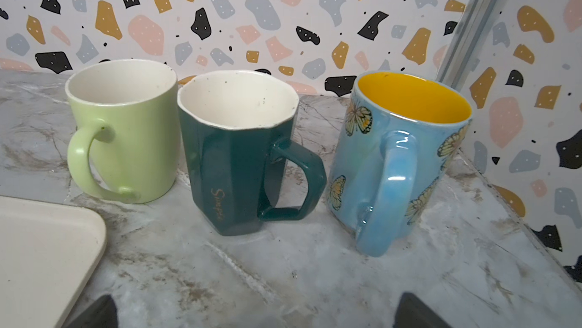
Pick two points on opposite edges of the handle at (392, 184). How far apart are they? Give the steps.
Real span ≈ 8.2 cm
Edge pixels: (372, 256), (407, 133)
Apparent span = √((407 − 372)² + (256 − 133)²) = 128 px
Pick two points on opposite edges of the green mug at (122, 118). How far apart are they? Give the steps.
Real span ≈ 11.7 cm
Edge pixels: (120, 60), (125, 202)
Apparent span = √((125 − 120)² + (202 − 60)²) = 142 px
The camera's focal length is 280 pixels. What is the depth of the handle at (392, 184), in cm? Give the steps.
Distance = focal length × real span ÷ apparent span = 280 × 8.2 ÷ 128 = 17.9 cm
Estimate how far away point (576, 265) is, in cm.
28.7
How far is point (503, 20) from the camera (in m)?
0.384
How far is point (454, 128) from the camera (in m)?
0.184
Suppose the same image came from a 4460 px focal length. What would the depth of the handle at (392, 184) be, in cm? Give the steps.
Distance = focal length × real span ÷ apparent span = 4460 × 8.2 ÷ 128 = 285.7 cm
